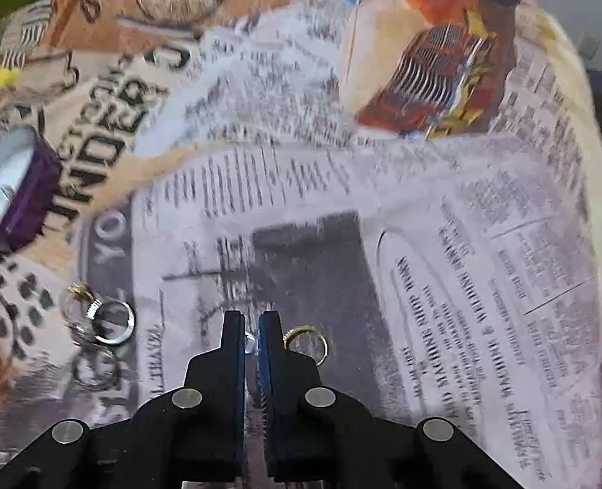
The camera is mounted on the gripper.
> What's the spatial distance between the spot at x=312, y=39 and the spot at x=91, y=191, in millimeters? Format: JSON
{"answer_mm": 232}
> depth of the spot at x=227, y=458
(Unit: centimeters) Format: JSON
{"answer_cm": 6.4}
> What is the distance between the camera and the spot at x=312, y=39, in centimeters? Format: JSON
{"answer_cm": 30.9}
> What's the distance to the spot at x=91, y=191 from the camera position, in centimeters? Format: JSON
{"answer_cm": 23.0}
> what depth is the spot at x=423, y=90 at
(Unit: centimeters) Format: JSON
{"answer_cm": 30.6}
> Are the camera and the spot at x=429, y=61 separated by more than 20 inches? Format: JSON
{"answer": false}
